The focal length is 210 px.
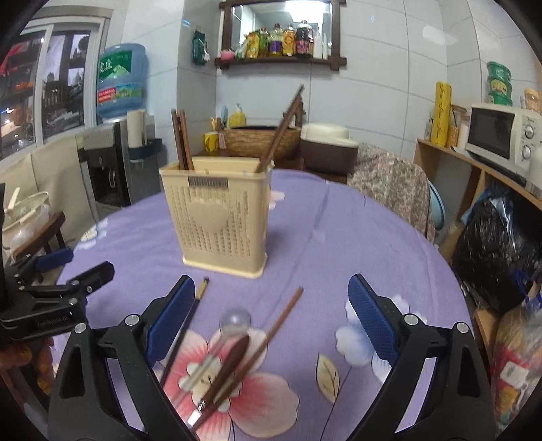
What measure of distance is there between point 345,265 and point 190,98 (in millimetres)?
1069

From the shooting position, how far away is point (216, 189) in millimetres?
234

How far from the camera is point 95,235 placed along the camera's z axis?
352 mm

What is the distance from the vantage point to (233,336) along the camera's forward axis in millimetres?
211

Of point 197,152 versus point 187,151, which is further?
point 197,152

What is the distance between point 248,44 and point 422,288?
4.296 ft

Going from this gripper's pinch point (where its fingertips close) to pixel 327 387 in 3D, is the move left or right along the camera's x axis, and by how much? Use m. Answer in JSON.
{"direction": "right", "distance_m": 0.056}

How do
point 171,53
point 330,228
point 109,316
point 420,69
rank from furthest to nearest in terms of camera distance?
point 420,69, point 171,53, point 330,228, point 109,316

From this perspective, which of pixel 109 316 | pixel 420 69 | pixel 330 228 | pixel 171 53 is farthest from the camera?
pixel 420 69

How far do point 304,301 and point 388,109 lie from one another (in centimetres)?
119.5

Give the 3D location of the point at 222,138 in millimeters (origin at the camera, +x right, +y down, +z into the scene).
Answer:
(-282, -461, 1118)

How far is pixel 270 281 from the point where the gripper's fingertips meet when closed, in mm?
171

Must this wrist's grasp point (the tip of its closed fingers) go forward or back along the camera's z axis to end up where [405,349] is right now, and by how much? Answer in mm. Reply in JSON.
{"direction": "back", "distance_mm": 79}

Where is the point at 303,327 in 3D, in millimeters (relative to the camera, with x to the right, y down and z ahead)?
(38, 130, 224)

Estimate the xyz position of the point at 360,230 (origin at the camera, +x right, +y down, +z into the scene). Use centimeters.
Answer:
(18.6, 2.3, 41.0)

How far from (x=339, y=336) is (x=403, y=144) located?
48.33 inches

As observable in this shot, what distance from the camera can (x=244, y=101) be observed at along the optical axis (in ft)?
3.680

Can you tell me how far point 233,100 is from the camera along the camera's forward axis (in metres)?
1.131

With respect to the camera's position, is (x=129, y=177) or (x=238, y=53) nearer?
(x=129, y=177)

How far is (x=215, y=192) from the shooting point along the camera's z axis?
23.6 cm

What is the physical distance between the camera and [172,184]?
24.1cm

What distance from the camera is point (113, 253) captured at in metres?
0.310

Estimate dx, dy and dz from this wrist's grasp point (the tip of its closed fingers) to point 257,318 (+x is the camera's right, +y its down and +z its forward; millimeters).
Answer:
(-17, 85, 106)

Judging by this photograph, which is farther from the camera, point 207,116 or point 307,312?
point 207,116

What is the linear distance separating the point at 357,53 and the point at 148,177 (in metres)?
1.349

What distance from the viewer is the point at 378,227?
1.374ft

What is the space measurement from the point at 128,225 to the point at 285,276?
1.199 feet
